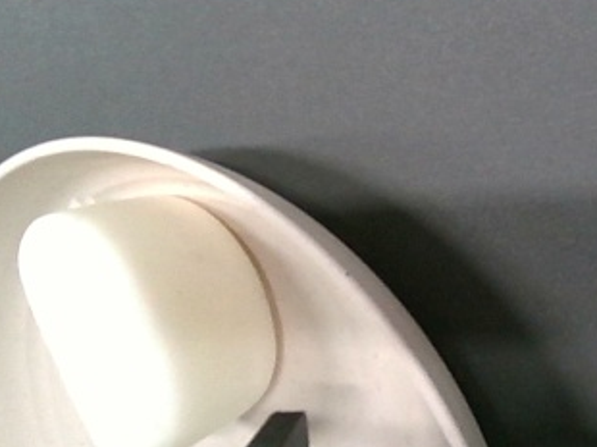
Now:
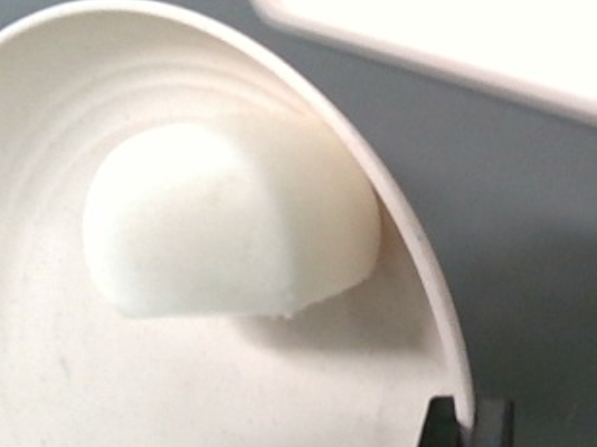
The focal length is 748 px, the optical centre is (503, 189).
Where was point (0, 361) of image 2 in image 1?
out of view
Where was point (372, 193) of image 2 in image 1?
moved
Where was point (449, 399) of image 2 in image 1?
on the gripper
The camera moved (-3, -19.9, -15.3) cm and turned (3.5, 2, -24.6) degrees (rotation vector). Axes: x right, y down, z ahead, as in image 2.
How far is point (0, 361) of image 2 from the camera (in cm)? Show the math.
Match in image 1: out of view, so can't triangulate
Depth ≈ 21.8 cm
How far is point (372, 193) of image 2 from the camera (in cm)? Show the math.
Match in image 1: it moved, so can't triangulate
Depth ≈ 17.8 cm
